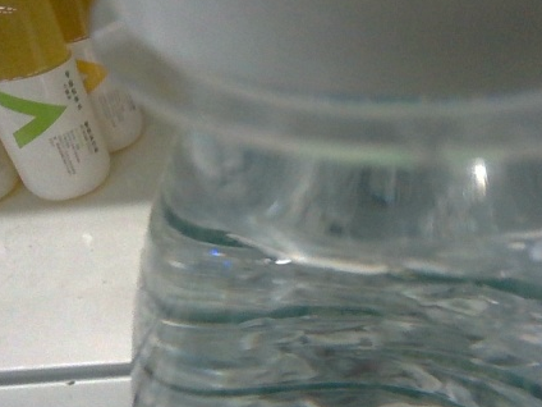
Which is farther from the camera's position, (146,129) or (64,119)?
(146,129)

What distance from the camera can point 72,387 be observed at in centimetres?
27.5

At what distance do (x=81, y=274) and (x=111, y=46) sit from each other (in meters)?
0.146

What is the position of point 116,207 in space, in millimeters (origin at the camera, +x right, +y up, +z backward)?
(-113, -3, -384)

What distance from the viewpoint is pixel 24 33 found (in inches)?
12.94

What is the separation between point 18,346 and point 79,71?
0.190 m

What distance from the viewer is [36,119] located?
348 mm

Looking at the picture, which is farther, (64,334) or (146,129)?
(146,129)

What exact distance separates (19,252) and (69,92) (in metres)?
0.114

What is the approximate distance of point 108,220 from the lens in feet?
1.222

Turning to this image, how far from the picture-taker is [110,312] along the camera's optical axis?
30.2cm

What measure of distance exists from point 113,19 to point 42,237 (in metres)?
0.157

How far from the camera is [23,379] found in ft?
0.917

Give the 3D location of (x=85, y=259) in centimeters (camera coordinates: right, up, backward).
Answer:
(-12.3, -3.6, -34.4)

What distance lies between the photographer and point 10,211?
0.396m

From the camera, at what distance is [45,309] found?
1.024 ft
